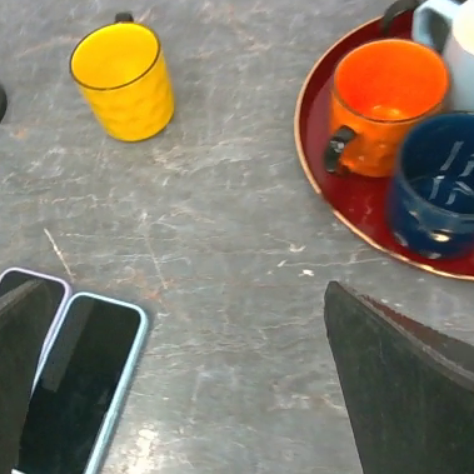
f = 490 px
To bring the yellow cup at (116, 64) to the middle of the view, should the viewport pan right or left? left
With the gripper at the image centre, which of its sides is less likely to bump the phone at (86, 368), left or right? right
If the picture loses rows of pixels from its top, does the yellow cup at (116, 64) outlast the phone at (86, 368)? no
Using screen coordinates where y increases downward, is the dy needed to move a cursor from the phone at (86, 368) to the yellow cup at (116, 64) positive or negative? negative
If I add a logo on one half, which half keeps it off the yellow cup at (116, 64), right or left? right
